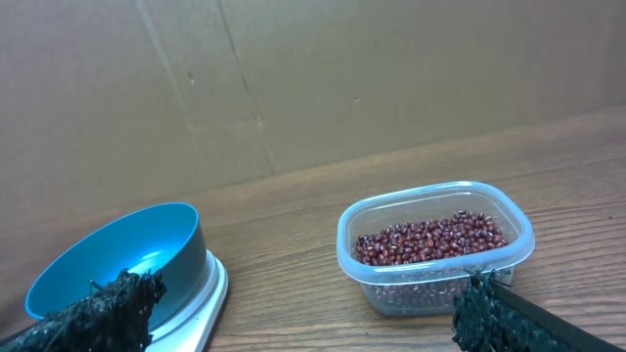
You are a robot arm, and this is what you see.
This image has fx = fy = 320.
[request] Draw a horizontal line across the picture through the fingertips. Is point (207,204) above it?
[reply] yes
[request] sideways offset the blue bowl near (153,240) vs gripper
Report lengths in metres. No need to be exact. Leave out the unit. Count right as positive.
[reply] -0.20
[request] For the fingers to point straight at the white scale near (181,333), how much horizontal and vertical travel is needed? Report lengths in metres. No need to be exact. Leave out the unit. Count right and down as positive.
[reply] (-0.13, 0.20)
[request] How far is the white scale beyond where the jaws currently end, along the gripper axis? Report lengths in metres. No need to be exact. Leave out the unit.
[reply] 0.14
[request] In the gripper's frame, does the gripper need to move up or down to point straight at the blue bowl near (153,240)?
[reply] down
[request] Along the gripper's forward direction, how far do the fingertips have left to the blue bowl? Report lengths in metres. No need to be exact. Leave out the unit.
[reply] 0.26
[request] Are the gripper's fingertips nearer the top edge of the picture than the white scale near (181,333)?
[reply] yes
